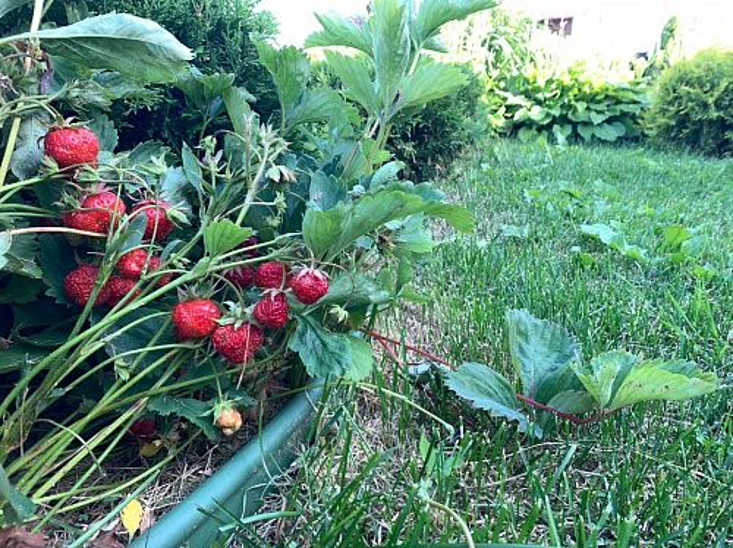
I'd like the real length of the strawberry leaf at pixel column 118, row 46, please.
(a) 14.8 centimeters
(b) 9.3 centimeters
(b) 9.3 centimeters
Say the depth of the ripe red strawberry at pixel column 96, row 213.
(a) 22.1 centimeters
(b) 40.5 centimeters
(b) 40.5 centimeters
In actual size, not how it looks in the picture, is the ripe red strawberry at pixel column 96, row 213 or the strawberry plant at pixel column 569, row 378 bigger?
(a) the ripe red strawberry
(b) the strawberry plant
(b) the strawberry plant
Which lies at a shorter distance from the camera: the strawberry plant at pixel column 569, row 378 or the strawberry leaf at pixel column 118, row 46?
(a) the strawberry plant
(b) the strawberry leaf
(b) the strawberry leaf
